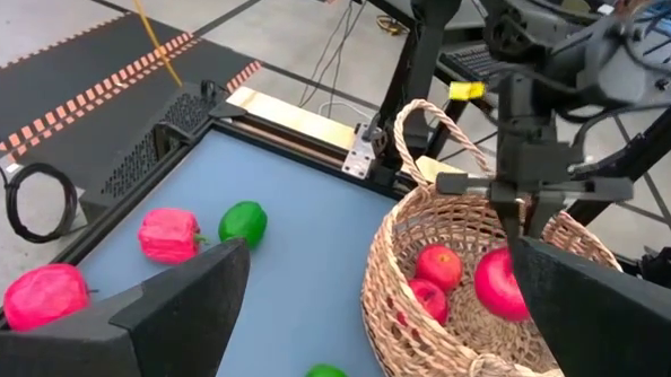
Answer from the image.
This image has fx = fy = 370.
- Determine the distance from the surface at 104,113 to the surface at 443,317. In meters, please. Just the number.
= 2.03
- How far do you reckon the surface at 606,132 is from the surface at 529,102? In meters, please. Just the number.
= 3.62
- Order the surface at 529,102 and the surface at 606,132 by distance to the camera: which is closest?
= surface at 529,102
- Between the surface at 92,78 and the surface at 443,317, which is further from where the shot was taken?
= surface at 92,78
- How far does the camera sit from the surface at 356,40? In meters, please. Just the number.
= 3.30
